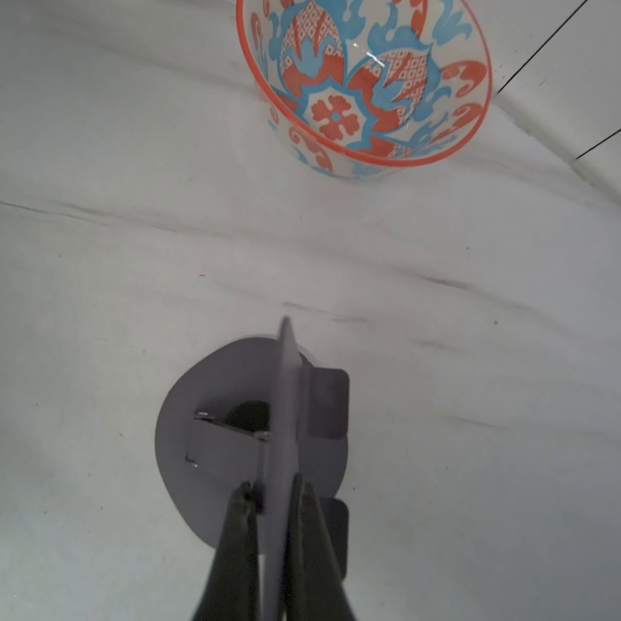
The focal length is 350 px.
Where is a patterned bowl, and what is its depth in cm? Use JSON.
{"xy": [372, 76], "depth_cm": 20.0}
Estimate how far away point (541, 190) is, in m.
0.23
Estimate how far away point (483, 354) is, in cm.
19.3
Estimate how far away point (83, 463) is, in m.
0.14
